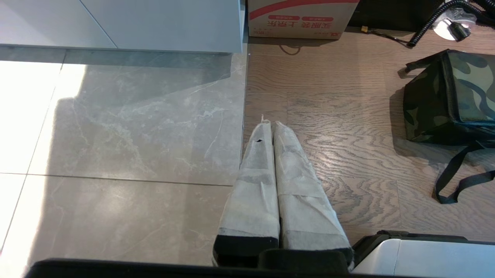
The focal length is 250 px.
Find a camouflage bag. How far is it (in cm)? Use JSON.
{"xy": [456, 97], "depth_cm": 56.1}
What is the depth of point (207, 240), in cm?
64.5
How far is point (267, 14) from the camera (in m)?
0.726
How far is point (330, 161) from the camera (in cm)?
70.6
